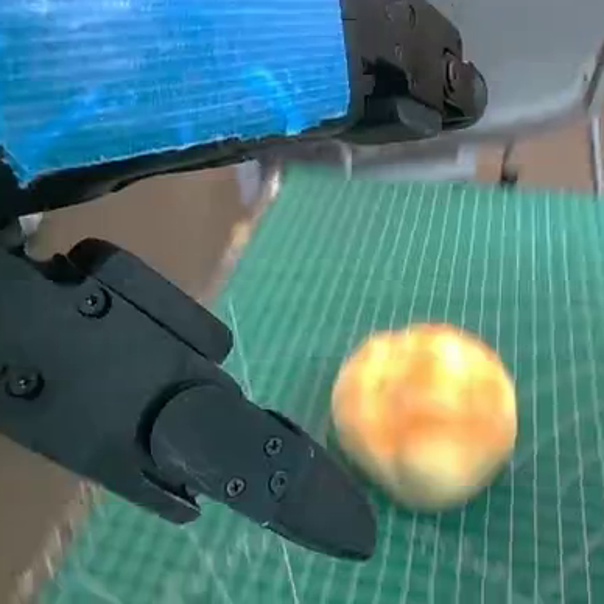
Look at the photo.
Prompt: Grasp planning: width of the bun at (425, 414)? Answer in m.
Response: I'd estimate 0.084 m.

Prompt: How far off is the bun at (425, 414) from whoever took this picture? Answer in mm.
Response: Approximately 234 mm.

